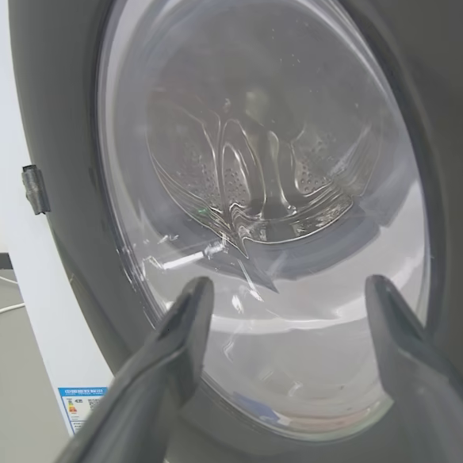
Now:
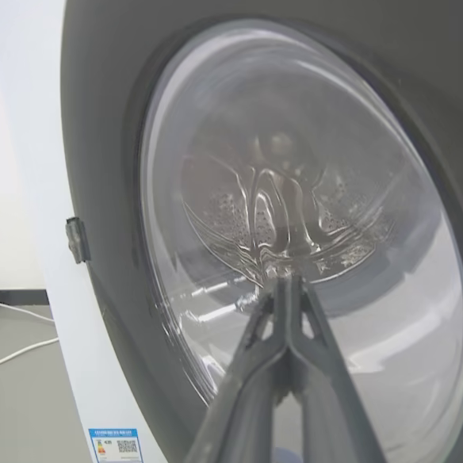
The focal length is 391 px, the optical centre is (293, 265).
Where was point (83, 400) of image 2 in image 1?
[51, 360]
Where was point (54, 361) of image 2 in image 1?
[21, 324]
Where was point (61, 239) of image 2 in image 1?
[19, 189]
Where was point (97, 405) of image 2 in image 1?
[66, 365]
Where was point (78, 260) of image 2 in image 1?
[36, 211]
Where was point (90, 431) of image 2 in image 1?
[60, 390]
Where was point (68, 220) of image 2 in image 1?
[25, 168]
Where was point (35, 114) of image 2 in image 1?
out of view
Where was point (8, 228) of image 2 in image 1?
out of view
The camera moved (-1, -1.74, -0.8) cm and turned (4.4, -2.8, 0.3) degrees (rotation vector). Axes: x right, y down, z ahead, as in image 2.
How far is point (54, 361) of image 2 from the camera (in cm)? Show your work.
In image 1: (21, 324)
Lens distortion: small
Without the rotation = (21, 324) rotated by (-4.4, 2.8, -0.3) degrees = (45, 354)
Parallax in x = 45 - 54 = -9 px, too small to triangulate
Estimated depth ~ 89.6 cm
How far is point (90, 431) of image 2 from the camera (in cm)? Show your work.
In image 1: (60, 390)
Lens distortion: small
Without the rotation = (60, 390) rotated by (-4.4, 2.8, -0.3) degrees = (80, 421)
Parallax in x = 80 - 90 = -10 px
Pixels from centre = 80 - 293 = -213 px
Depth = (focal length * move right - pixels from centre * move ahead) / parallax = (391 * (-1) - (-213) * (-0.8)) / (-10) = (-391 - 170.4) / (-10) = -561.4 / (-10) = 56.1 cm
